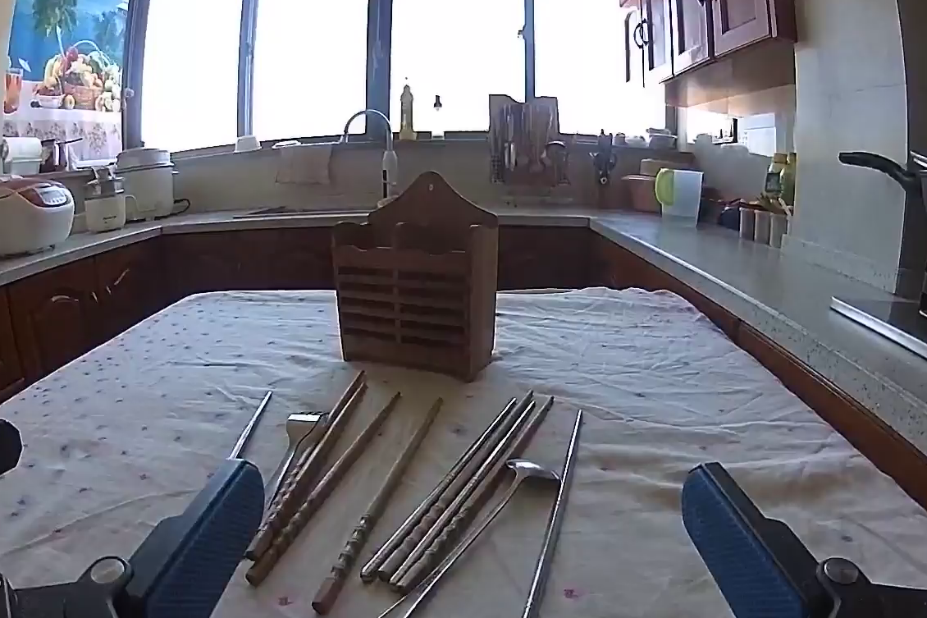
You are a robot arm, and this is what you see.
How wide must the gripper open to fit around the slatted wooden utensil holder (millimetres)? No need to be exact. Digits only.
157
